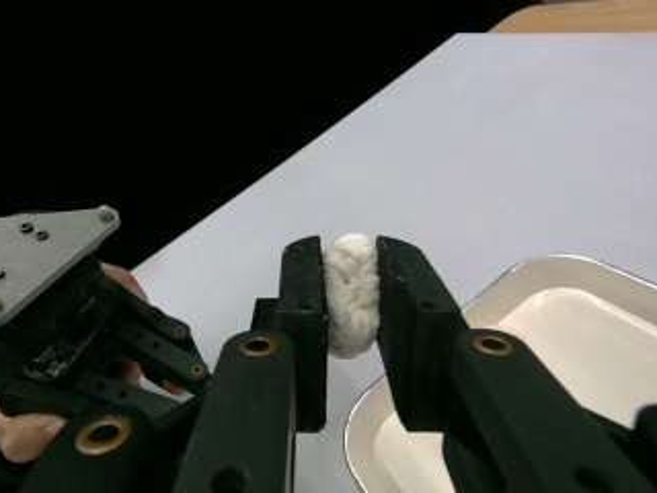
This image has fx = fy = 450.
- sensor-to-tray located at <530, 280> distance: 232 millimeters.
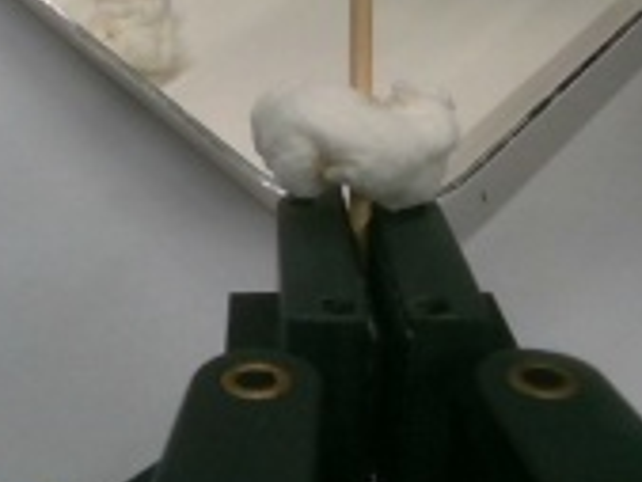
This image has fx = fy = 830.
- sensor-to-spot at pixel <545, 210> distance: 183 millimeters.
